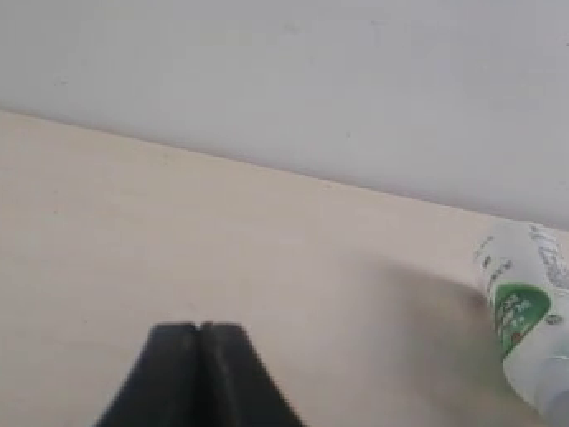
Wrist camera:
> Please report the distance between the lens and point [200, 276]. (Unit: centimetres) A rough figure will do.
55cm.
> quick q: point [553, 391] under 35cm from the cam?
Nope.
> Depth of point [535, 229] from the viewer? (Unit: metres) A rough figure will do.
0.61m.
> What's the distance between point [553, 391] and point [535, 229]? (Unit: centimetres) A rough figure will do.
18cm.
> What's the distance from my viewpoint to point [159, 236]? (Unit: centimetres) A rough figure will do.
58cm.
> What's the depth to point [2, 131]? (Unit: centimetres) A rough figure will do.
65cm.
